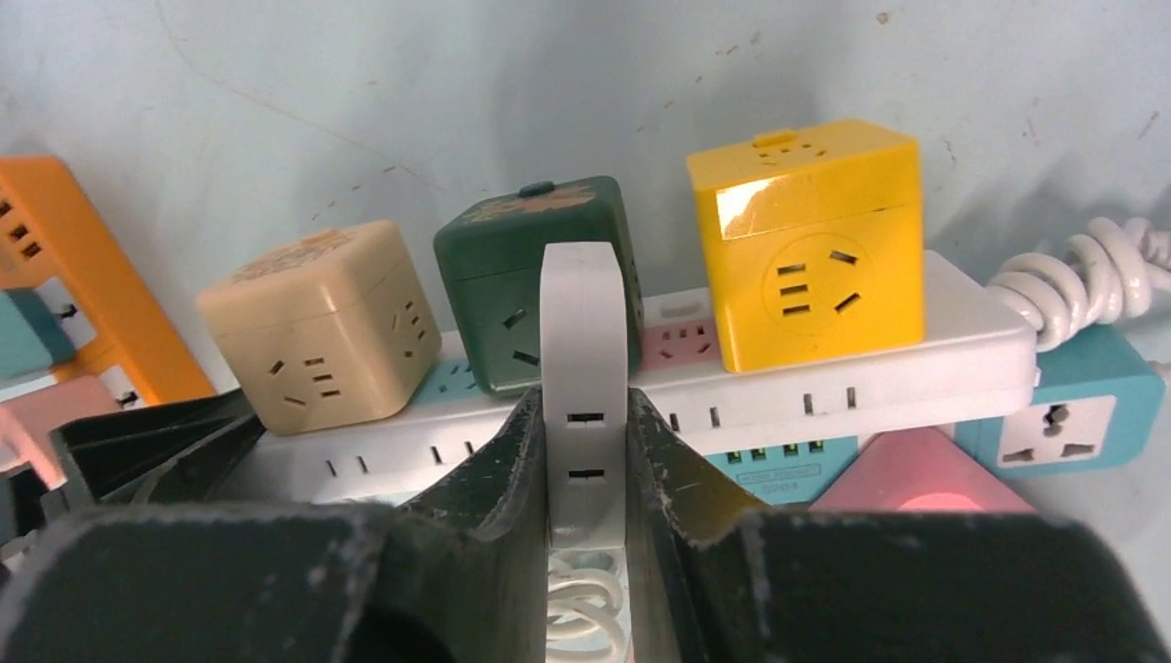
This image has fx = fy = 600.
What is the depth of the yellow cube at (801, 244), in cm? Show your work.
Physical size ≈ 5.8 cm
Opposite edges: (706, 260), (921, 225)
Size in the image = √((921 − 706)² + (260 − 225)²) = 218 px
Depth = focal length × physical size ÷ size in the image = 600 × 5.8 ÷ 218 = 16.0 cm
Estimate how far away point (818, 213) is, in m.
0.161
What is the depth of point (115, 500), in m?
0.163
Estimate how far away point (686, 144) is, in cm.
25.0
